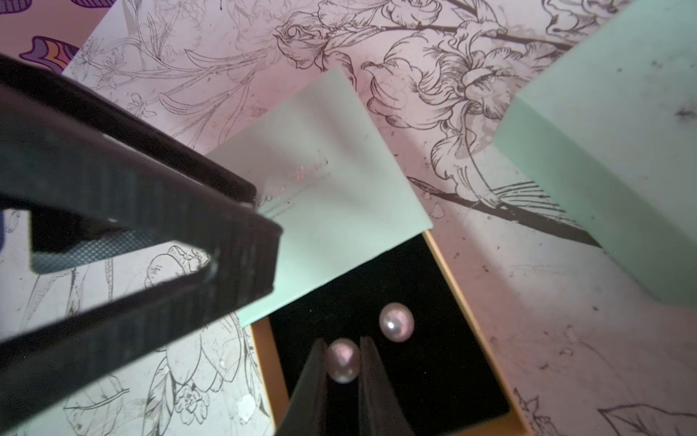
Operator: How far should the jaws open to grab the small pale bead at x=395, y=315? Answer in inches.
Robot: Roughly 0.6 inches.
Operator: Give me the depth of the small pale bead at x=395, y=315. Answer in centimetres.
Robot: Somewhere near 10.1 centimetres.
